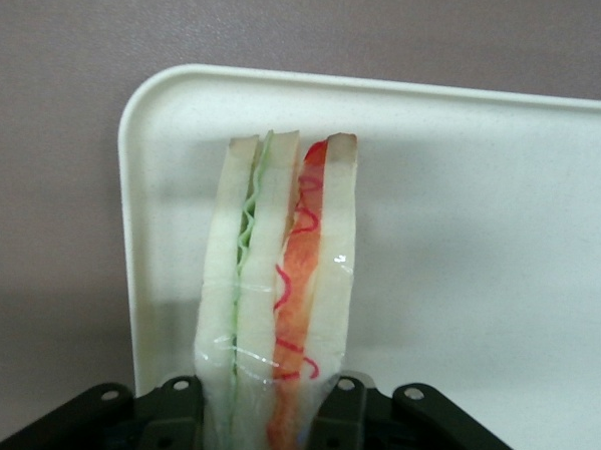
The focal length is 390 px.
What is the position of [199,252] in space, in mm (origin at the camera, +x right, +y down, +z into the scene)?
(-50, 13, 191)

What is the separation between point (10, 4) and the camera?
15.7 centimetres

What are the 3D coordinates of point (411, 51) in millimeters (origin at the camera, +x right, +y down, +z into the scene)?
(49, -76, 171)

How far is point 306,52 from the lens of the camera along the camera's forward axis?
0.553 feet

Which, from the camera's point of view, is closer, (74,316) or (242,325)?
(242,325)

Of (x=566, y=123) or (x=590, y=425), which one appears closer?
(x=566, y=123)

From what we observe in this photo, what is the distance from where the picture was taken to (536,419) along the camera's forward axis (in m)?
0.238

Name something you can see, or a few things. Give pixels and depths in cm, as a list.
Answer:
- sandwich [276, 282]: 12.3 cm

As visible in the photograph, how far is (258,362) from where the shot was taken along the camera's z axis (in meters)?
0.113

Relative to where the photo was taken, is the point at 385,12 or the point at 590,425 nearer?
the point at 385,12

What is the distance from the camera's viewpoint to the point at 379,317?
0.684 feet

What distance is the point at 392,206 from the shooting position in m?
0.190

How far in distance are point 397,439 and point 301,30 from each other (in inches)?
6.14

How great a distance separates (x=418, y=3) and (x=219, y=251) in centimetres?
13.4

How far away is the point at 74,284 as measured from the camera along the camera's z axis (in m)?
0.196

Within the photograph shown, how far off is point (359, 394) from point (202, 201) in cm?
11.3

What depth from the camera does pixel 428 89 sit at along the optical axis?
17.0cm

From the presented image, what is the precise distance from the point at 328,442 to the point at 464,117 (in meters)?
0.152
